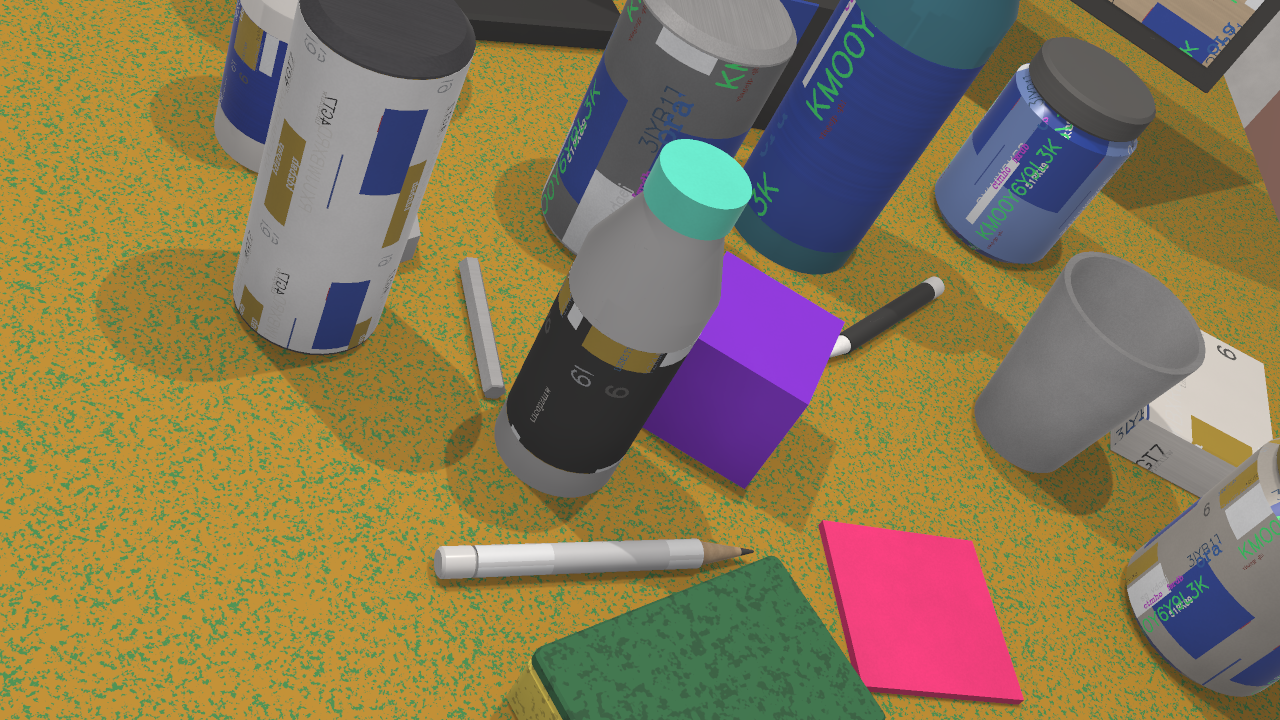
**I'd like the distance from the camera to the block at (746, 374). No need to be exact. Tell me briefly.**
The block at (746, 374) sits about 459 millimeters away.

**What margin of depth does the spot at pixel (1005, 446) have over the can at (347, 165)? No need to be exact. Tell me briefly.**
The spot at pixel (1005, 446) sits 174 millimeters further back.

**Can you see whether the spot at pixel (1243, 415) or the spot at pixel (897, 654) is farther from the camera? Tell me briefly.**
The spot at pixel (1243, 415) is deeper.

**which one is more distant the spot at pixel (794, 497) or the spot at pixel (689, 678)
Tell me briefly.**
That's the spot at pixel (794, 497).

